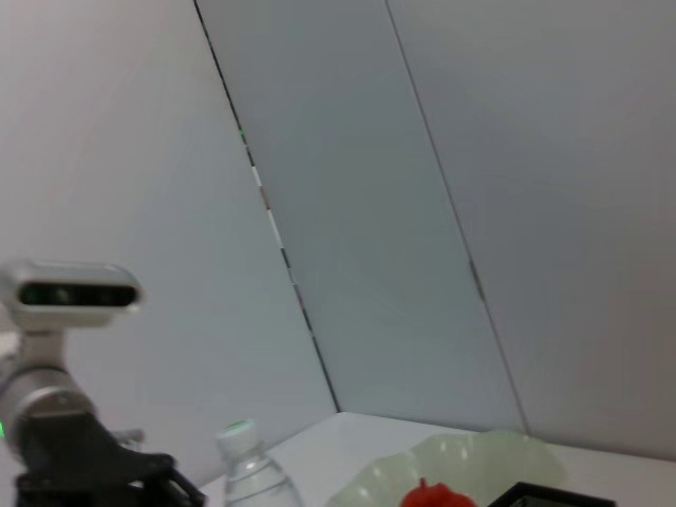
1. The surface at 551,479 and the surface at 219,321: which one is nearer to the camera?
The surface at 551,479 is in front.
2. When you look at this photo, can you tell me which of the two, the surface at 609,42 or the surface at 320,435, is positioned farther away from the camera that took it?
The surface at 320,435, it's more distant.
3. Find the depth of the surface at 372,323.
It's roughly 930 mm from the lens.
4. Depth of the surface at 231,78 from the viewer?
It's roughly 1045 mm from the lens.
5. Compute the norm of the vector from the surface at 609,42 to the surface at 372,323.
Straight line: 521 mm.
